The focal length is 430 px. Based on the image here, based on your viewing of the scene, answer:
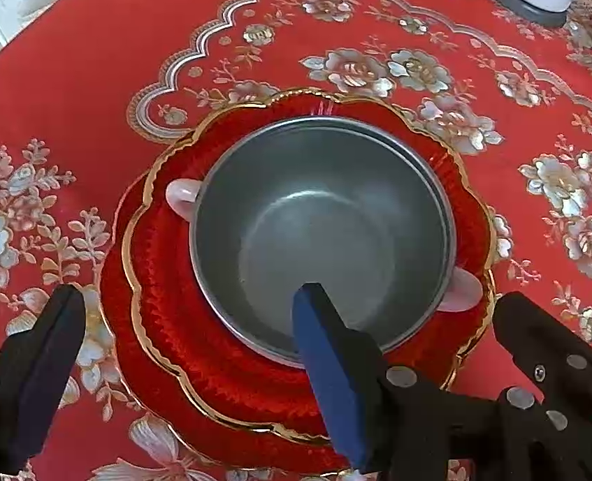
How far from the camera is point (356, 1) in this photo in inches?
14.75

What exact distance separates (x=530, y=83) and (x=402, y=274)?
1.027 feet

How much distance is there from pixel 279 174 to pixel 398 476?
0.486ft

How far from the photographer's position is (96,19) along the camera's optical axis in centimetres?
33.4

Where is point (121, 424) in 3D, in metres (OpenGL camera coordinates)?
(-0.092, -0.109, -0.216)

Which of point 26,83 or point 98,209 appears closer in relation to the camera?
point 98,209

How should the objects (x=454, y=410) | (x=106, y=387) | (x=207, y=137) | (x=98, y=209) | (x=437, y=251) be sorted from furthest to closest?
(x=98, y=209) → (x=106, y=387) → (x=207, y=137) → (x=437, y=251) → (x=454, y=410)

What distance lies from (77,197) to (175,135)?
0.083 metres

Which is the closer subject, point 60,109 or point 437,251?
point 437,251

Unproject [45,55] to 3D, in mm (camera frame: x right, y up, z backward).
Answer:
(-218, 164, -311)

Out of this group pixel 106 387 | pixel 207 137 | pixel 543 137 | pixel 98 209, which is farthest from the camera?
pixel 543 137

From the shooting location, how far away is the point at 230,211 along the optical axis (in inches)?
7.11

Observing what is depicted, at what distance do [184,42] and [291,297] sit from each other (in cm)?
25.5

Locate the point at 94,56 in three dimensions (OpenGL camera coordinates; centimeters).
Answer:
(-16.9, 15.8, -31.5)

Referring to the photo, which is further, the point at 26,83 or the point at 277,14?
the point at 277,14

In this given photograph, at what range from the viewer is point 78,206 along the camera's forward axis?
0.261m

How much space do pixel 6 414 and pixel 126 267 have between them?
11.5 cm

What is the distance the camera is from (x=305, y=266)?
192mm

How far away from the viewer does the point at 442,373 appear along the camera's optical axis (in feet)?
0.522

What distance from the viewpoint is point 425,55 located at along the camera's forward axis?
0.354m

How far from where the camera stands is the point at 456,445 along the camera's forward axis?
7.7 cm

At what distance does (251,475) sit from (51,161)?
9.89 inches

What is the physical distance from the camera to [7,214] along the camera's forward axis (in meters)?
0.251
